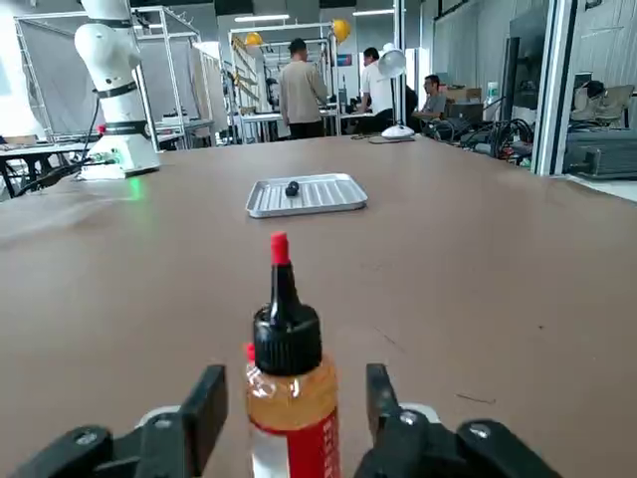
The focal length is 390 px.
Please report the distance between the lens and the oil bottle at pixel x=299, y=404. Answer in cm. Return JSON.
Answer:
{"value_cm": 11.9}
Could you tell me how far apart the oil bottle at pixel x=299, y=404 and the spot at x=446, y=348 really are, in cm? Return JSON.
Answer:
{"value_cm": 17.8}
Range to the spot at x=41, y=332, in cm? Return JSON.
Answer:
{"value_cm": 32.7}
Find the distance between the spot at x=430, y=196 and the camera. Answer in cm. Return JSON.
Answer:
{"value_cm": 65.8}
